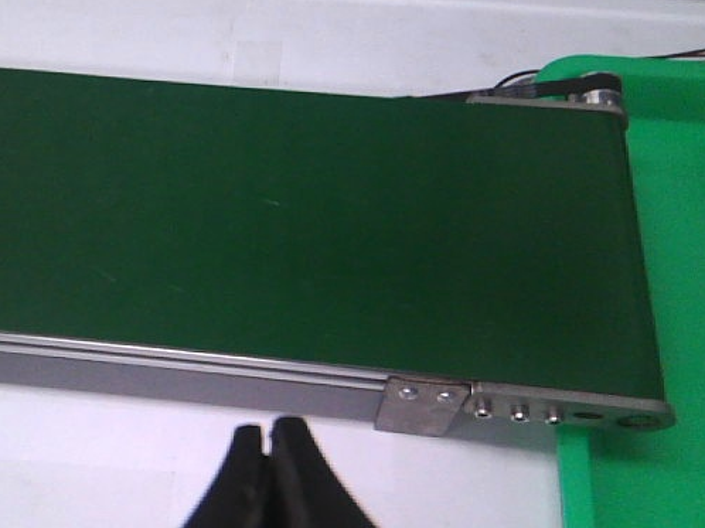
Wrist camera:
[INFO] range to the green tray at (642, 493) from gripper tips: 27.9 centimetres.
